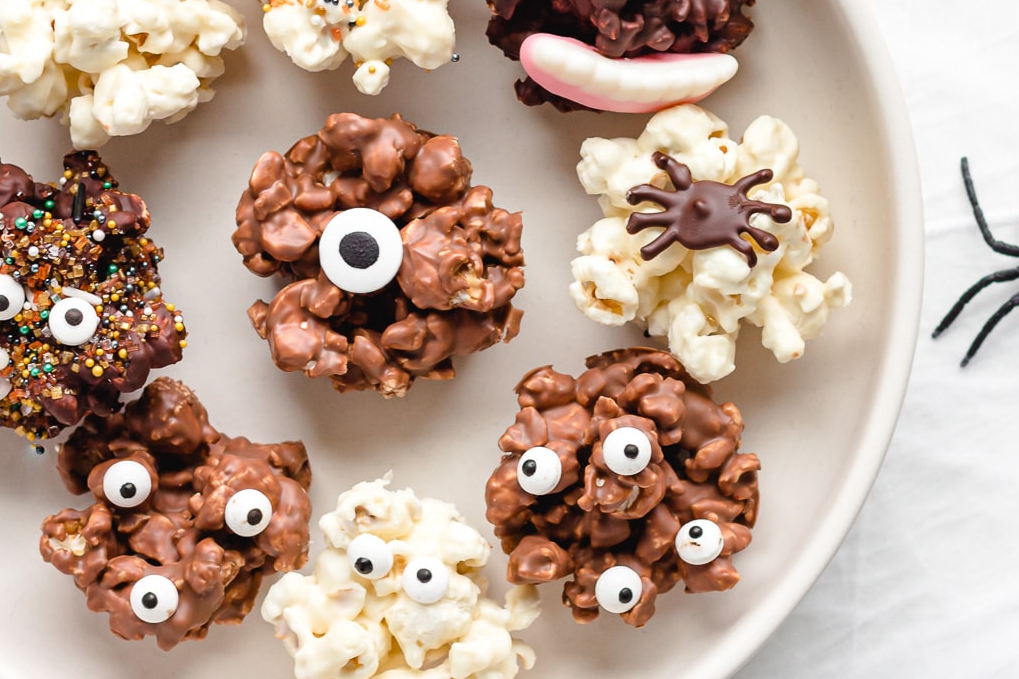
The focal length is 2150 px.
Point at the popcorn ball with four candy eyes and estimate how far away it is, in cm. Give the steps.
Position in the image: (622, 483)
Edge pixels: (507, 433), (748, 541)
Apparent size = sqrt((748 - 507)^2 + (541 - 433)^2) = 264 px
Real size ≈ 5.8 cm
Depth = focal length * real size / apparent size = 2150 * 5.8 / 264 = 47.2 cm
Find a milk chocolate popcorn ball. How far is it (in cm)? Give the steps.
Position in the image: (378, 253)
Edge pixels: (259, 163), (493, 343)
Apparent size = sqrt((493 - 259)^2 + (343 - 163)^2) = 295 px
Real size ≈ 6.4 cm
Depth = focal length * real size / apparent size = 2150 * 6.4 / 295 = 46.6 cm
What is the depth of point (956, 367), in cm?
51.5
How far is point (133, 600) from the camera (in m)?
0.461
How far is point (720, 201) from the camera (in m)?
0.460
